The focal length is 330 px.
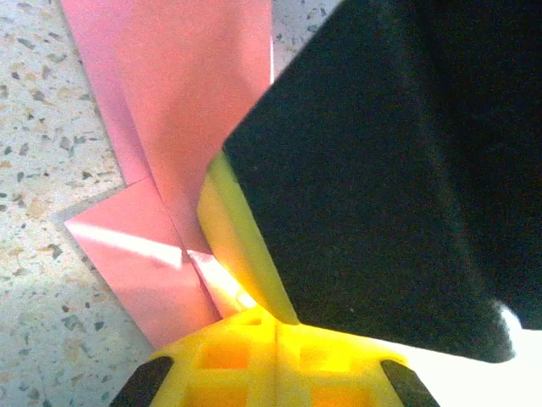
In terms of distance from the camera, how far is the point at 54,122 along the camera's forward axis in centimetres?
8.6

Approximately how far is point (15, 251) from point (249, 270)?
58mm

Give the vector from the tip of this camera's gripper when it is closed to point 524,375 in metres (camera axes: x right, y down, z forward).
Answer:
(0.097, 0.032, 0.033)

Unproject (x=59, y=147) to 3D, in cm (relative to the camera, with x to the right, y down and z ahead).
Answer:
(-5.5, -1.4, 8.5)

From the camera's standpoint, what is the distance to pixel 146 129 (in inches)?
3.68

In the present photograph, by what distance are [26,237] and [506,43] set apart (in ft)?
0.328

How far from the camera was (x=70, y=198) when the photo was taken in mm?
84

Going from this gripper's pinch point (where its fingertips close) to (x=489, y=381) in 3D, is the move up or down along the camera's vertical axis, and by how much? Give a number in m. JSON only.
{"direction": "down", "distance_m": 0.032}

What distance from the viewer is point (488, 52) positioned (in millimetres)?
40

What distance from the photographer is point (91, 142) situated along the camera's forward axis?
0.088 m

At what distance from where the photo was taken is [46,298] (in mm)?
78

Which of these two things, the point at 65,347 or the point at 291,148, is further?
the point at 65,347

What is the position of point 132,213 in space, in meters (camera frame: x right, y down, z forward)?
(-0.037, 0.003, 0.088)

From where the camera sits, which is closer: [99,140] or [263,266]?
[263,266]

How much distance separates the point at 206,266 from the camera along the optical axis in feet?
0.303

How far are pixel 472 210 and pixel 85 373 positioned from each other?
0.292ft

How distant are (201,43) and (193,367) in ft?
0.305

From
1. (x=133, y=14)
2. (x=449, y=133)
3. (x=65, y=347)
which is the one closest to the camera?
(x=449, y=133)

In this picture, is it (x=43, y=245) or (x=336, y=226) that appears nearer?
(x=336, y=226)

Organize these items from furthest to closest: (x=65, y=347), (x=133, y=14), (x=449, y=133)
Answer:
1. (x=133, y=14)
2. (x=65, y=347)
3. (x=449, y=133)

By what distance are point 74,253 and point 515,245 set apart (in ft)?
0.300

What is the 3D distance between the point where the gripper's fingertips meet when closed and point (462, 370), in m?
0.076

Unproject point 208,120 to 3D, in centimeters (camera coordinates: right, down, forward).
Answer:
(-1.9, -2.5, 10.1)

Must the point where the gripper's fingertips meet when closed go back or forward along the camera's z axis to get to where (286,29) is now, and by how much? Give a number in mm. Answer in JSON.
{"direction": "forward", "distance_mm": 24}

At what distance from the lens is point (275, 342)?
7.0cm

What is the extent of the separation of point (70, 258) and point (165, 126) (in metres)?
0.043

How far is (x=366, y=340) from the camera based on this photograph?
7.1 cm
